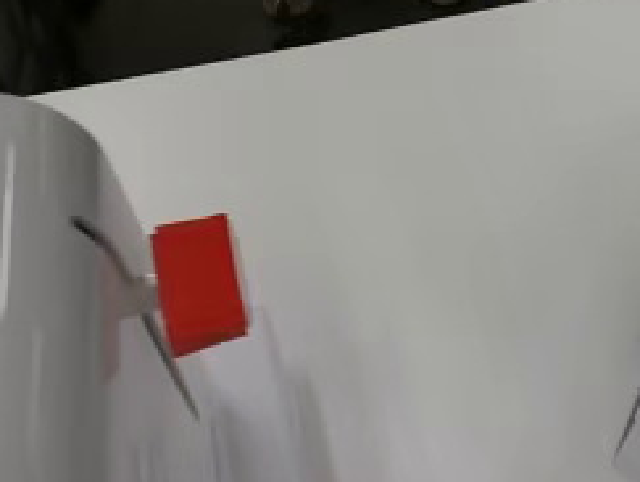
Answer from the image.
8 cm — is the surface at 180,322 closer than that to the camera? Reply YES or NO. NO.
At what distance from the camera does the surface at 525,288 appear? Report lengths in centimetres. About 40.7 cm.
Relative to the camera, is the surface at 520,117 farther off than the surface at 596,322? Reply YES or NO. YES.
